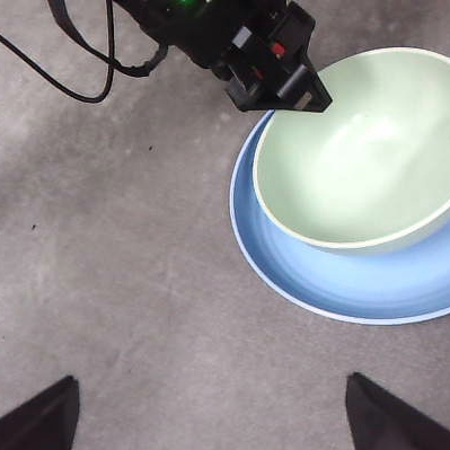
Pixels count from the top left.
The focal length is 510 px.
Query: Lateral shift needed to align the end effector with the blue plate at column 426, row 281? (in m)
Result: 0.131 meters right
Query: Lateral shift needed to align the end effector with the green bowl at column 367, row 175? (in m)
Result: 0.105 meters right
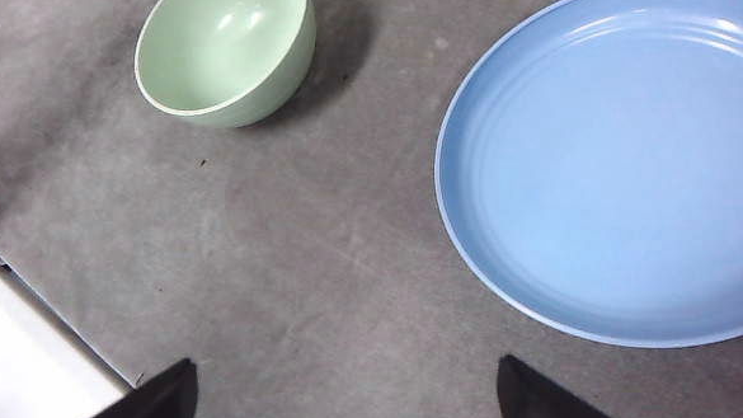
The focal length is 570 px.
Query: Lateral shift needed to align the end effector with the green bowl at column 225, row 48? (in m)
Result: 0.095 meters left
Query: Lateral shift needed to align the end effector with the blue plate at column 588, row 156? (in m)
Result: 0.132 meters right
